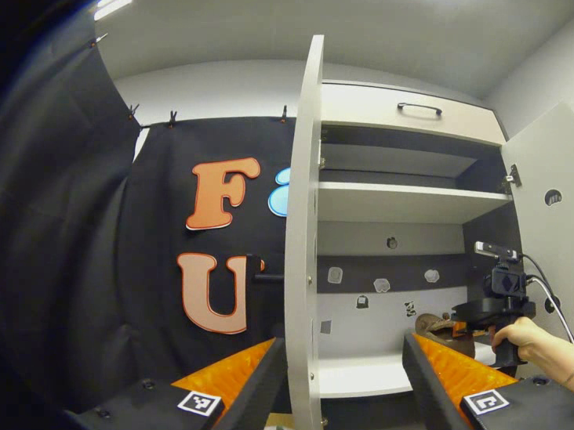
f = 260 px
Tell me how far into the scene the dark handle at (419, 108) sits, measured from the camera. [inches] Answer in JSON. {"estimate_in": 20.8}
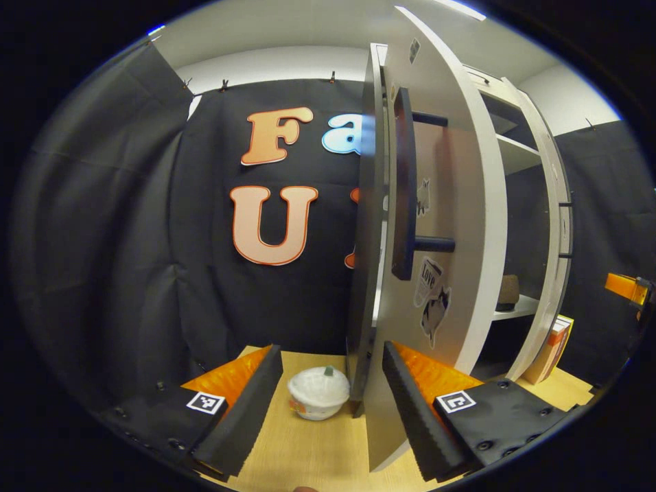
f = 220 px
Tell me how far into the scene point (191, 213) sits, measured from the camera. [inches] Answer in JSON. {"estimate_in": 28.3}
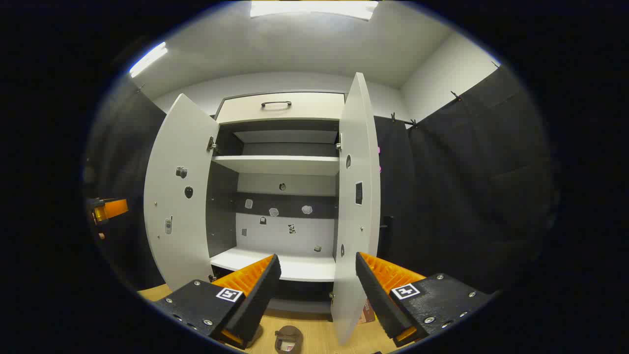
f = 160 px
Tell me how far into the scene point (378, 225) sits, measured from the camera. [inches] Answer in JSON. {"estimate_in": 7.9}
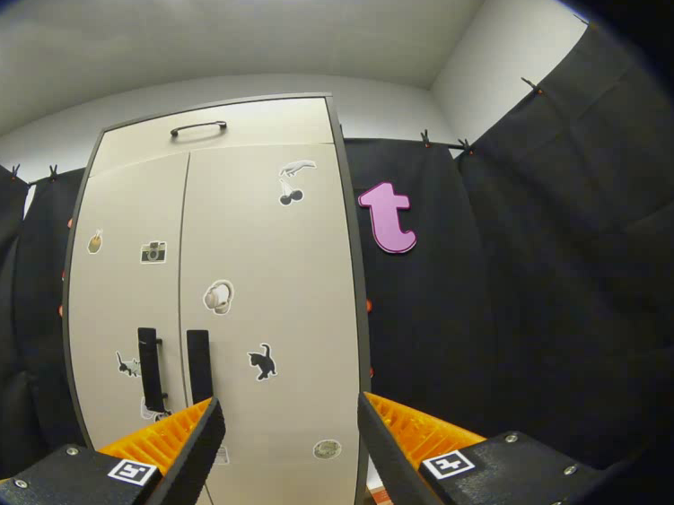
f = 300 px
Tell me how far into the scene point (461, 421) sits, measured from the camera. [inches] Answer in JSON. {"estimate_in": 30.8}
